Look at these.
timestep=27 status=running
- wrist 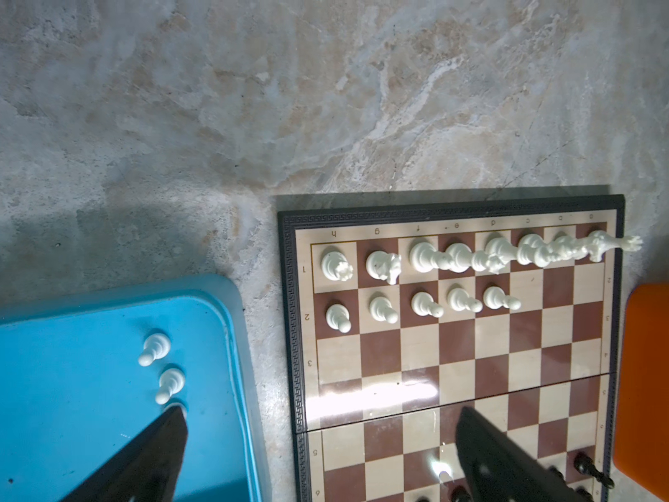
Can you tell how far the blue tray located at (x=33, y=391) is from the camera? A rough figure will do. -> 17 centimetres
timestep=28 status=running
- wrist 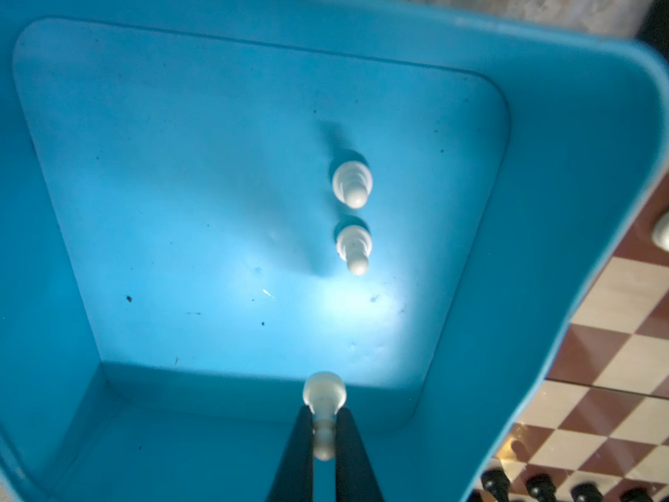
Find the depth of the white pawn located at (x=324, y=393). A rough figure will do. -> 10 centimetres
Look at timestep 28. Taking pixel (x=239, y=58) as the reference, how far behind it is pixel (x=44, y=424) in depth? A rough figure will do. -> 2 centimetres
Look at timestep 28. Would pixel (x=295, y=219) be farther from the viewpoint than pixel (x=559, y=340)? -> Yes
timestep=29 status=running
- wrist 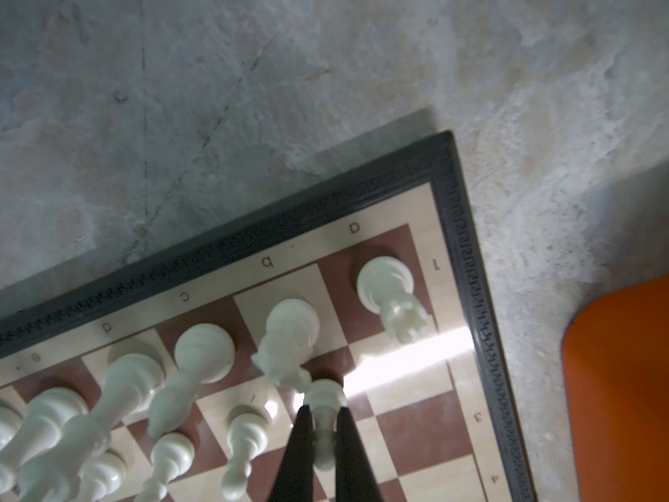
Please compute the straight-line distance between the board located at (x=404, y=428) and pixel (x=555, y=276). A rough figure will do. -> 8 centimetres
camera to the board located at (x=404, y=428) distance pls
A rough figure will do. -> 11 centimetres
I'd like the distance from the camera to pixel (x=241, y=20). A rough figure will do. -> 9 centimetres
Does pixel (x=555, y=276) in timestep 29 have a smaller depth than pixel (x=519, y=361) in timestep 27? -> Yes
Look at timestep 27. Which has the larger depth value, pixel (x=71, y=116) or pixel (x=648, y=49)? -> Pixel (x=648, y=49)
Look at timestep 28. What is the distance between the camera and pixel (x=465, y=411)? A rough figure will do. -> 12 centimetres
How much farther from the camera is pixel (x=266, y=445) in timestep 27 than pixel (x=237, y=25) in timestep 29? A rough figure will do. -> 12 centimetres
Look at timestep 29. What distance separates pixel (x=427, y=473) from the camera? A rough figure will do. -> 12 centimetres
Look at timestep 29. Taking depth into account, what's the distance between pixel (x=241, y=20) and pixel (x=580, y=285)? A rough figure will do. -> 15 centimetres
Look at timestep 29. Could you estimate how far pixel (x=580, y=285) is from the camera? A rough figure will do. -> 12 centimetres
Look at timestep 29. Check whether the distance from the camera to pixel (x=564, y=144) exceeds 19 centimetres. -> No
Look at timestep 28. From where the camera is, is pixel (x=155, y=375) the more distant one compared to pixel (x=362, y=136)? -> Yes
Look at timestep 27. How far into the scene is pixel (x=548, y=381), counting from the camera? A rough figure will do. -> 25 centimetres
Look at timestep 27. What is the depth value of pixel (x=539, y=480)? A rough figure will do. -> 7 centimetres
